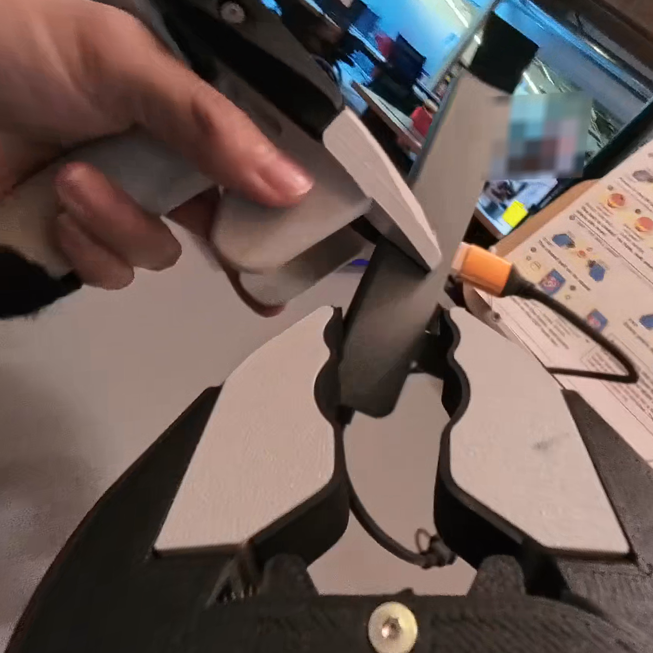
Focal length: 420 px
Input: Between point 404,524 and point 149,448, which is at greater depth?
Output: Point 404,524.
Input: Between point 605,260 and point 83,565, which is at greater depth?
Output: Point 605,260.
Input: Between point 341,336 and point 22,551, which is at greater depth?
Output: Point 22,551.
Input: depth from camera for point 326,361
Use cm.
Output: Approx. 10.2 cm.
